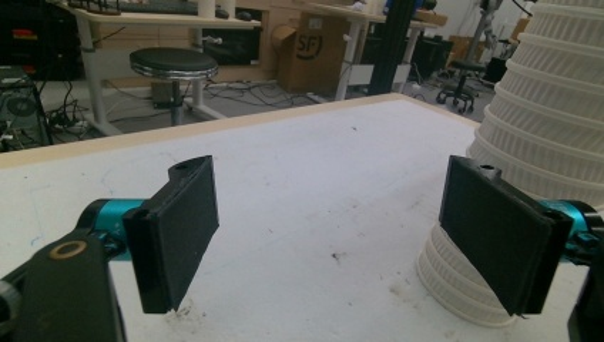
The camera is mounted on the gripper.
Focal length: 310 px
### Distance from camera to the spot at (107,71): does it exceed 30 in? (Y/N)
Y

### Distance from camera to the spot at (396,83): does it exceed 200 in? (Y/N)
N

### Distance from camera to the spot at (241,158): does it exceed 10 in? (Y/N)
Y

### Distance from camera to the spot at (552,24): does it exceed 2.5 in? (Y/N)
Y

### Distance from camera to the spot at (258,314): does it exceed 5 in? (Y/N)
Y

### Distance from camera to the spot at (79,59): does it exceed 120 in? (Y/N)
N

